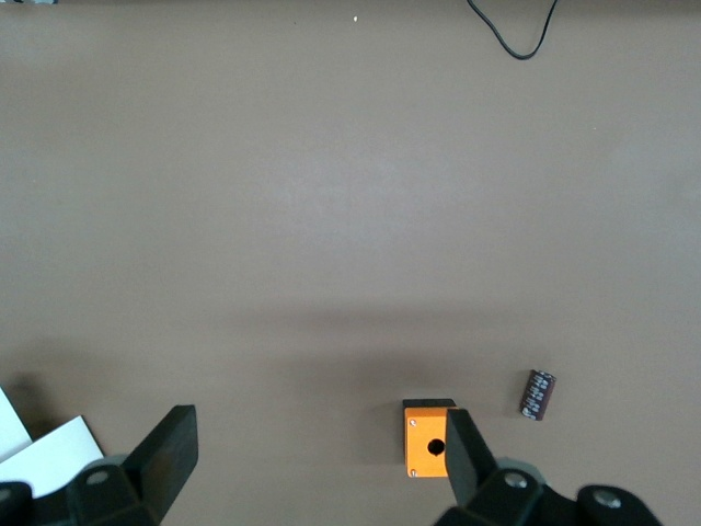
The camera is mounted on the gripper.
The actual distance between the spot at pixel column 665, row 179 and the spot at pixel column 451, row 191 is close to 291 millimeters.
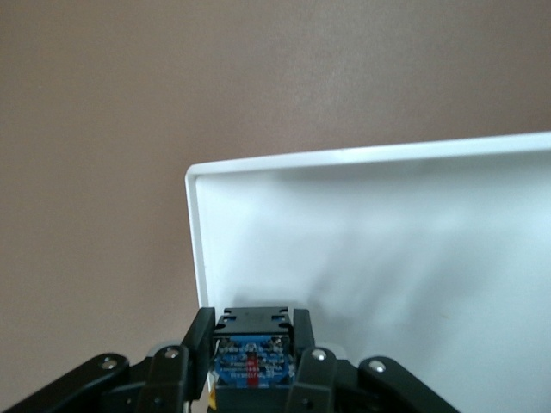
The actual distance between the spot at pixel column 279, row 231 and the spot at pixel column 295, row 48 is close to 132 millimeters.
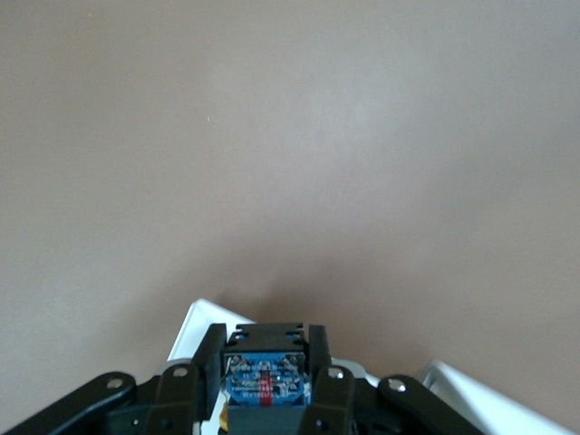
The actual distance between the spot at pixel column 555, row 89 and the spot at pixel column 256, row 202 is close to 308 millimeters.
